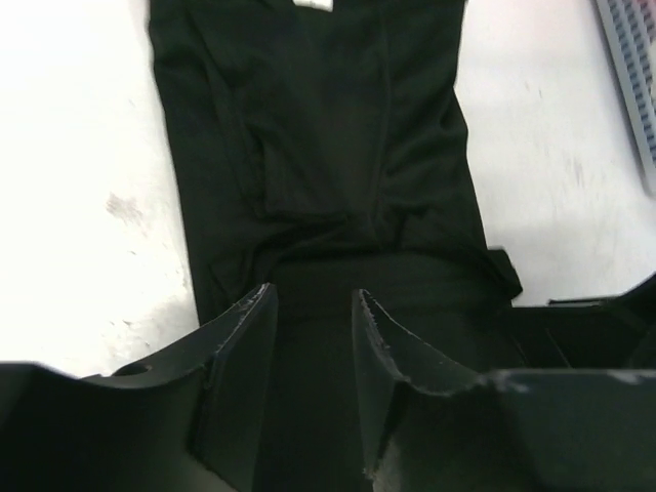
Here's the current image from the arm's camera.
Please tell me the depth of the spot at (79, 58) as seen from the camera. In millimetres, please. ~236 millimetres.
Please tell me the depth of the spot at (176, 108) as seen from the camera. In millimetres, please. ~247 millimetres.
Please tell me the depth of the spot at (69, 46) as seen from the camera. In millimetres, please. ~235 millimetres.
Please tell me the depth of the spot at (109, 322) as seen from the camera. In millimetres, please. ~221 millimetres.
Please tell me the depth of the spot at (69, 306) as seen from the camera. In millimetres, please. ~216 millimetres.
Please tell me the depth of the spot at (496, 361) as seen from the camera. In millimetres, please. ~299 millimetres.
